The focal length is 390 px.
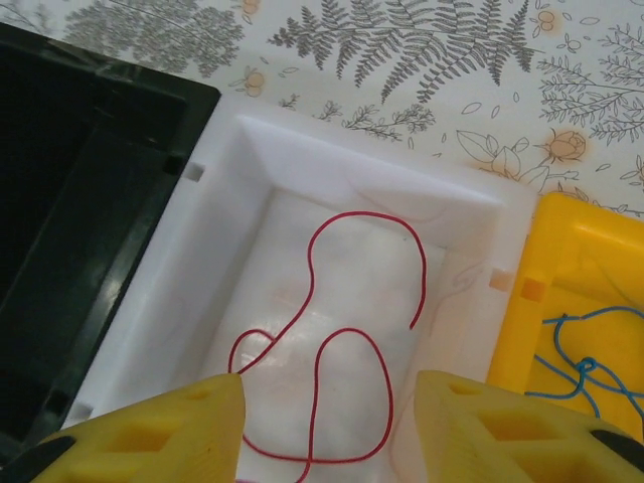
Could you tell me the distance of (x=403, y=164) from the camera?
0.138m

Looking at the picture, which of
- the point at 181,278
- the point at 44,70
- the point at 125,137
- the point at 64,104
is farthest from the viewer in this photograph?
the point at 125,137

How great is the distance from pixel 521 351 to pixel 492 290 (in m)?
0.020

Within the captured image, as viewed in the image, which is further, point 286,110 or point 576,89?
point 576,89

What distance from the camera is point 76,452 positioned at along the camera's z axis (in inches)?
2.42

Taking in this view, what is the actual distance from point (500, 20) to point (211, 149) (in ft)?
0.658

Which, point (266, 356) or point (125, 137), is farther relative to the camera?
point (125, 137)

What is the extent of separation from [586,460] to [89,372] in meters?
0.137

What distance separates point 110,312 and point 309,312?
0.097 m

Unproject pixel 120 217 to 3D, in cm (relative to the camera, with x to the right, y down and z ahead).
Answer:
(-11.6, -1.3, 22.2)

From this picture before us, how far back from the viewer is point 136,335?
132mm

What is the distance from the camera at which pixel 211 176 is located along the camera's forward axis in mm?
143

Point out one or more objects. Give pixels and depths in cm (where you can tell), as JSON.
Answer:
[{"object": "white bin", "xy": [481, 216], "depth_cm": 14.2}, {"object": "red cable", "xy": [317, 232]}]

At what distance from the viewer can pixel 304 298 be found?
20.6 centimetres

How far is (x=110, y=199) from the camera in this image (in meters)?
0.225

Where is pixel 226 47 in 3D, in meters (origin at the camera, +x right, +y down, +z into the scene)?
(-0.062, -0.121, 0.245)

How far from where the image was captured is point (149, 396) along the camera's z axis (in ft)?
0.496

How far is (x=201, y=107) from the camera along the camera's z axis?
0.148m
